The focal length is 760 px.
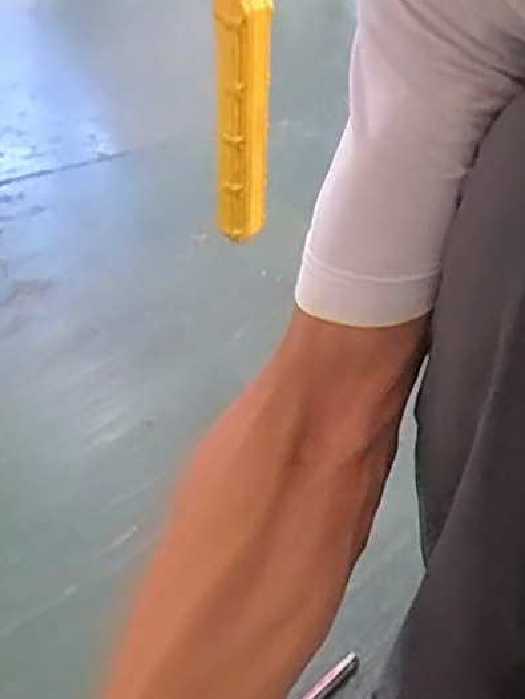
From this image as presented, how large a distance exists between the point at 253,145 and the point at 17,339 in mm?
442

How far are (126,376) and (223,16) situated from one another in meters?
0.474

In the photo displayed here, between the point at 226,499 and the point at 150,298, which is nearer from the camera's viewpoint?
the point at 226,499

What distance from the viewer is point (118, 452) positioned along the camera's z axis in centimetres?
89.0

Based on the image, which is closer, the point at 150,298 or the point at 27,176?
the point at 150,298

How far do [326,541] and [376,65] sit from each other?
208mm

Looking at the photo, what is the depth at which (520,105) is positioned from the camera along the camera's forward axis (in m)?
0.266

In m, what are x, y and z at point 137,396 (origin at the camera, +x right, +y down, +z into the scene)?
(-0.158, 0.059, 0.986)

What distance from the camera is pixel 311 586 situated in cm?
35.1

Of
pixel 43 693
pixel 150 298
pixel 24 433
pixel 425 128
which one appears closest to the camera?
pixel 425 128

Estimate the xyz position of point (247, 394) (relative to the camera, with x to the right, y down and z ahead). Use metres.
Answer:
(-0.007, 0.021, 0.369)

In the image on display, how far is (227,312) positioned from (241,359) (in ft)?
0.419

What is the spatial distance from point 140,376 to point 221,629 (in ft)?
2.353

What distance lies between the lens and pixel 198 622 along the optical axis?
331 mm

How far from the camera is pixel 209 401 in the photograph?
98.7cm

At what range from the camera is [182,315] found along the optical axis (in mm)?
1152

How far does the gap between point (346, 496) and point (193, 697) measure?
105 millimetres

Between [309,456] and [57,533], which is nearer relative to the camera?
[309,456]

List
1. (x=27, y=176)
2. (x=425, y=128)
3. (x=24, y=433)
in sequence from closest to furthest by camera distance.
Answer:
(x=425, y=128), (x=24, y=433), (x=27, y=176)

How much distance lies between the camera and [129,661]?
353 mm

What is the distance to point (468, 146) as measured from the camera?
0.930ft

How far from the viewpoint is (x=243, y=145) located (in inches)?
35.53

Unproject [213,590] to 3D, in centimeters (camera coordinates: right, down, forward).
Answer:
(-2.1, 10.2, 33.4)
